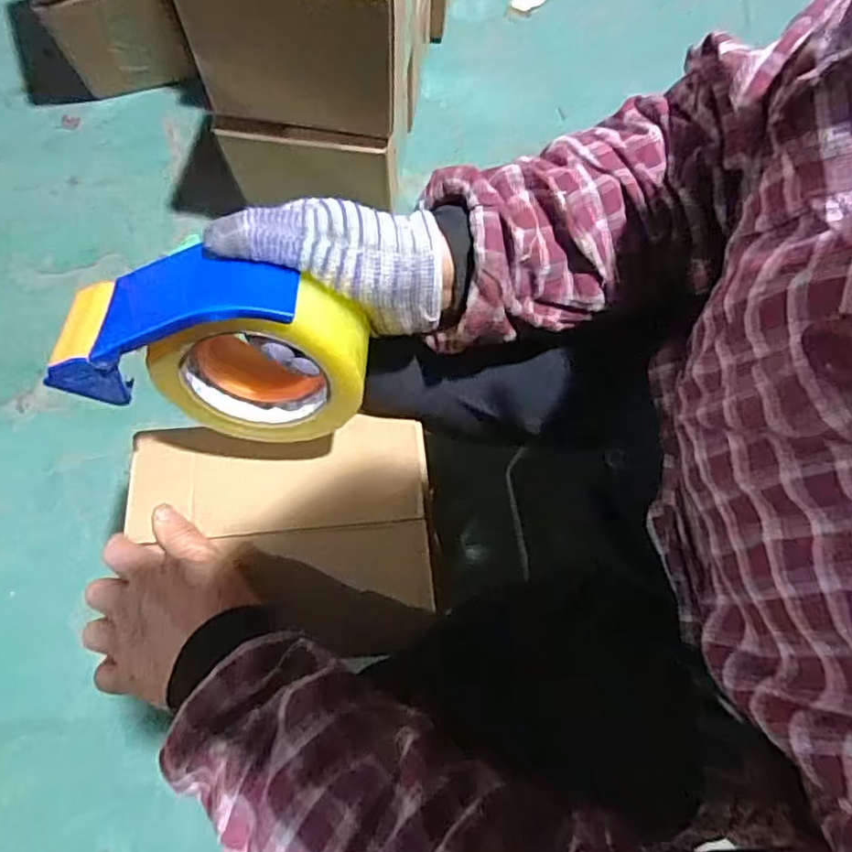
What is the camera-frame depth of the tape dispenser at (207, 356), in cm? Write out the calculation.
Opposite edges: (68, 311), (364, 389)
True size across the line of sight: about 16.5 cm
Apparent size = sqrt((364 - 68)^2 + (389 - 311)^2) = 306 px
Focal length: about 630 px
Distance = focal length * true size / apparent size = 630 * 16.5 / 306 = 34.0 cm
